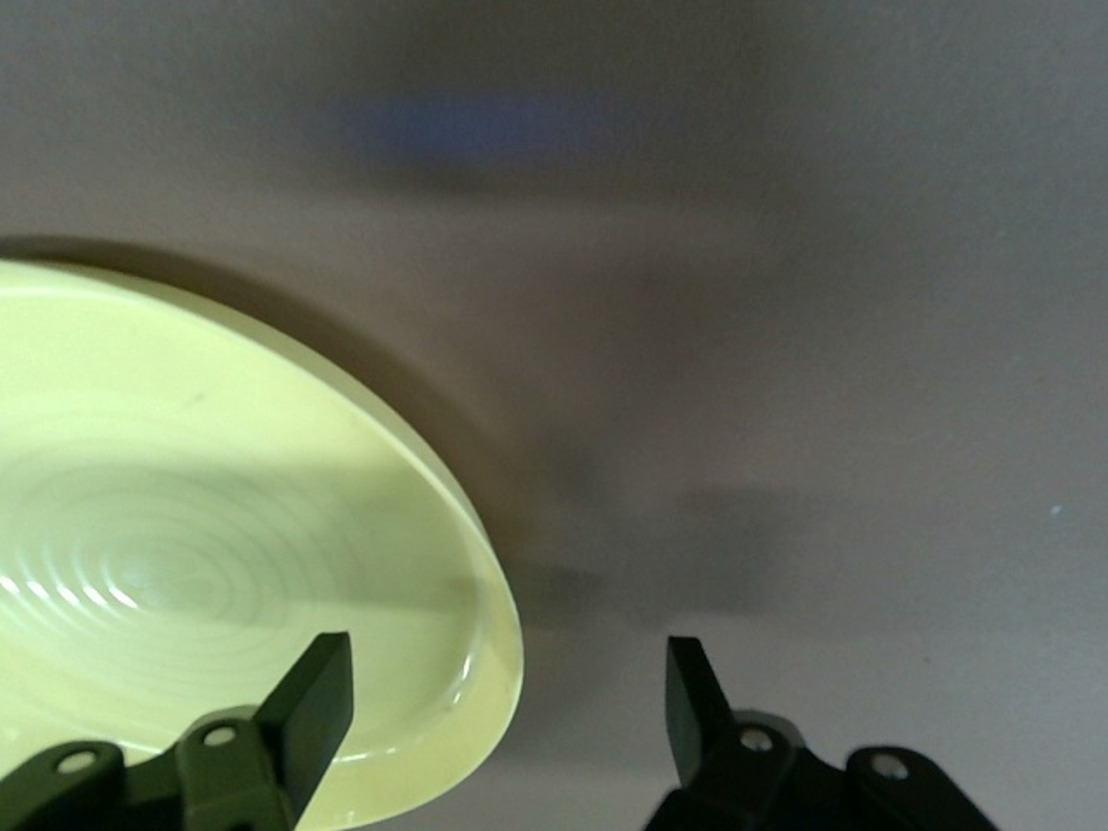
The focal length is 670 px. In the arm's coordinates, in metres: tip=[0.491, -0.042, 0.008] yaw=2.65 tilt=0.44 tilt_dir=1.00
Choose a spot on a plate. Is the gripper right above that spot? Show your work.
Plate: pixel (191, 554)
Where the gripper would land: (514, 656)
Error right in the image ≈ -0.080 m
Error up in the image ≈ 0.023 m
Image right, in the arm's axes = (cos(yaw), sin(yaw)) = (cos(2.65), sin(2.65)) = (-0.882, 0.472)
Image up, in the arm's axes = (-sin(yaw), cos(yaw)) = (-0.472, -0.882)
Move = error right × image right + error up × image up = -0.080 × (-0.882, 0.472) + 0.023 × (-0.472, -0.882) = (0.060, -0.058) m
New position = tip + move = (0.491, -0.042) + (0.060, -0.058) = (0.551, -0.100) m
Distance to move = √(0.060² + (-0.058)²) = 0.083 m
Lined up (within 0.02 m)? 0.083 ≥ 0.02, so no
